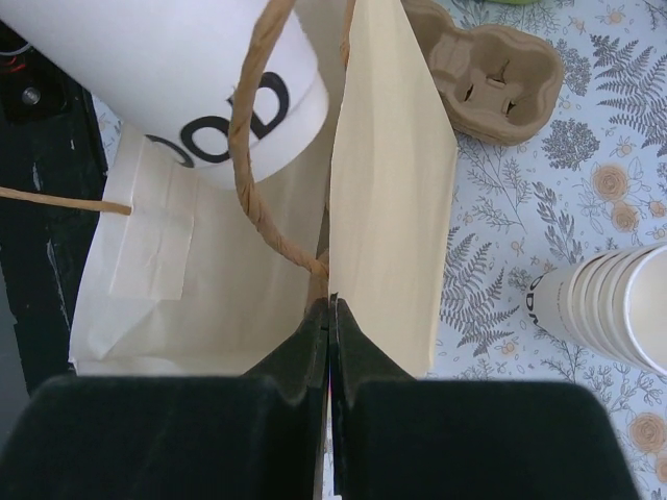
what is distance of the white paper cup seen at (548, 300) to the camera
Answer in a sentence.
It's roughly 35.9 cm from the lens.
